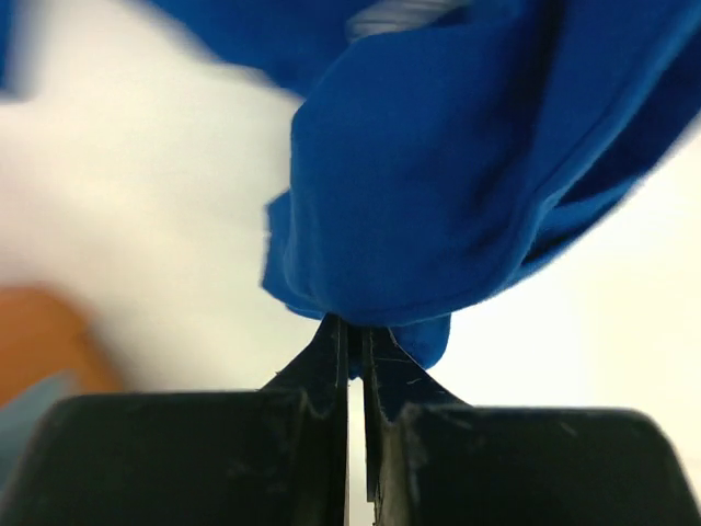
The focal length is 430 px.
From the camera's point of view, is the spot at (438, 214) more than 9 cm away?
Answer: Yes
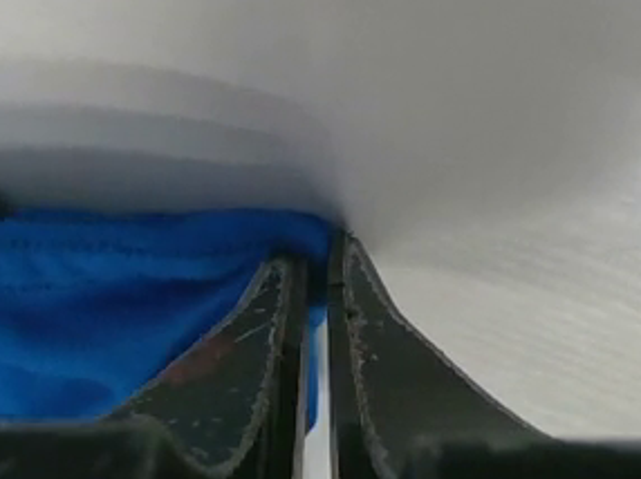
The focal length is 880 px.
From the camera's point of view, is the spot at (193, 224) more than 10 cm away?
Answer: Yes
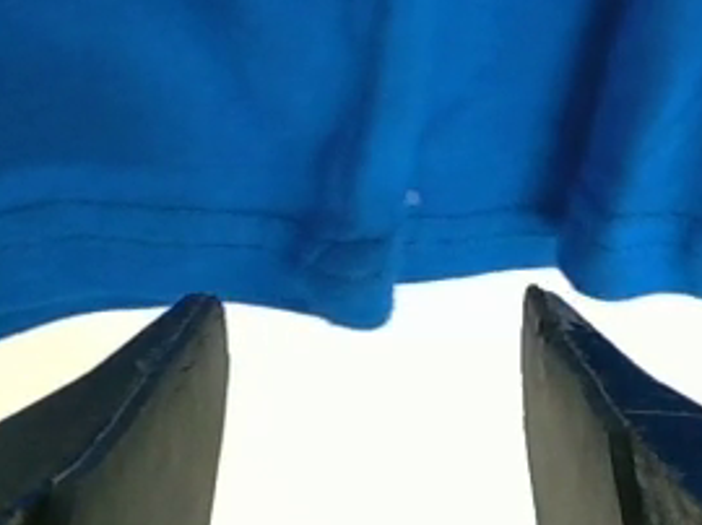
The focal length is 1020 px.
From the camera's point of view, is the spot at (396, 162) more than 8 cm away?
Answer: Yes
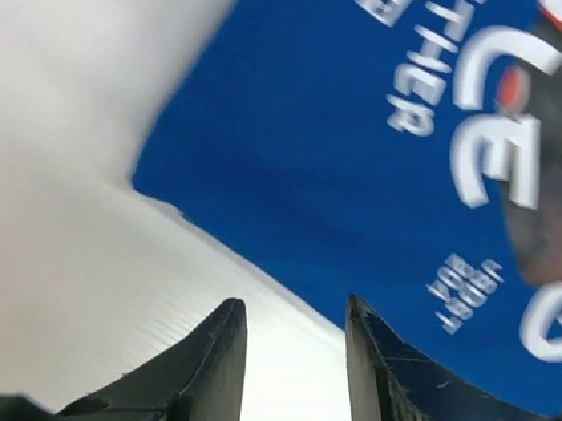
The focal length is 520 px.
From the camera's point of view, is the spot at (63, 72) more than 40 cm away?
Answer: No
